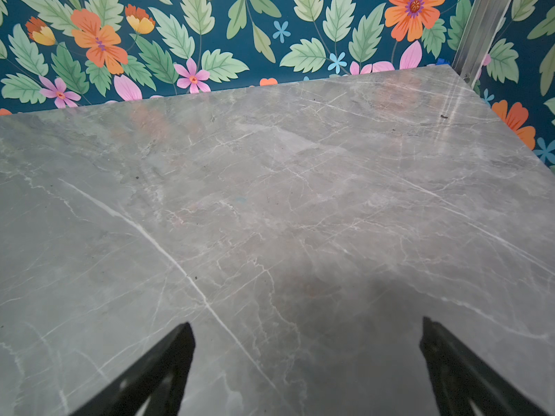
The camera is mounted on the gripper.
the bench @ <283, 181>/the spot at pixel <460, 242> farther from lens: bench @ <283, 181>
